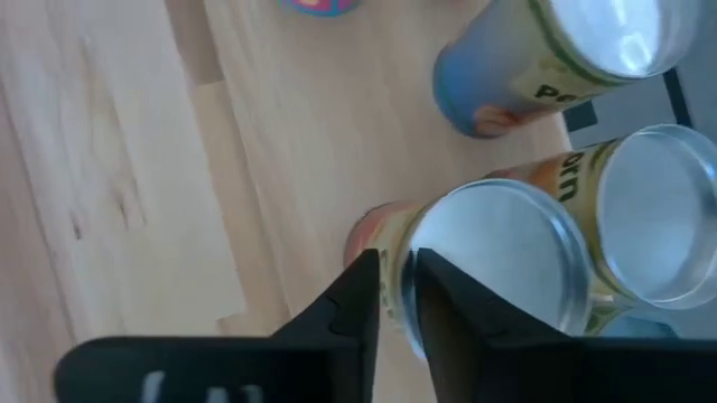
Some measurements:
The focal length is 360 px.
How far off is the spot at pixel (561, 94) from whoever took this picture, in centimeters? I'd say 16.5 centimeters.
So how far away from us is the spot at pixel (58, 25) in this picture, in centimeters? 22.8 centimeters or so.
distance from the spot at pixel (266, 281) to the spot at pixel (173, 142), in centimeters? Somewhere around 10.9 centimeters.
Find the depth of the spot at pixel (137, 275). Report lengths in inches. I'd estimate 8.8 inches.
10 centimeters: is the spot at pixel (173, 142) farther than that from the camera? yep
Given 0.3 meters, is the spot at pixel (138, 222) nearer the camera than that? yep
